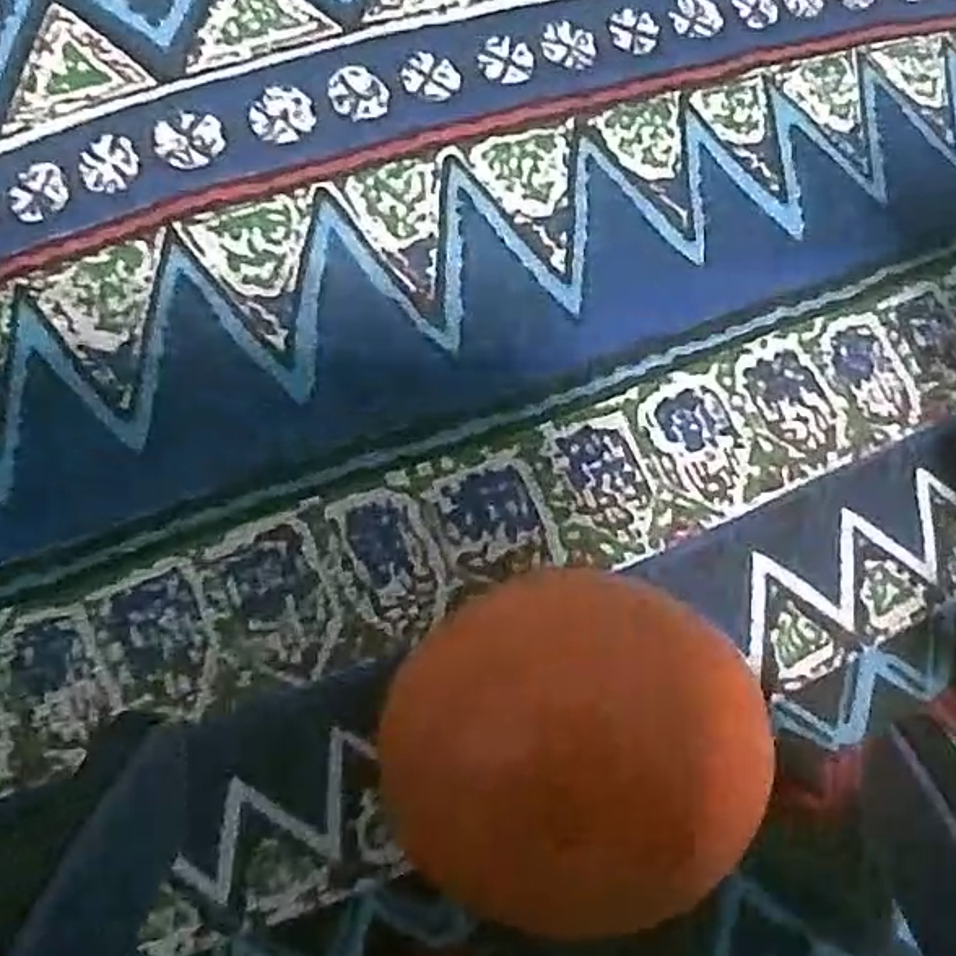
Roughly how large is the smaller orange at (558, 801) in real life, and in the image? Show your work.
Actual size ≈ 4.3 cm
Opposite edges: (463, 908), (715, 627)
Apparent size = √((715 - 463)² + (908 - 627)²) = 377 px
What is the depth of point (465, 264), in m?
0.16
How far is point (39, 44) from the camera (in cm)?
15.3
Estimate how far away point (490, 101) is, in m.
0.17
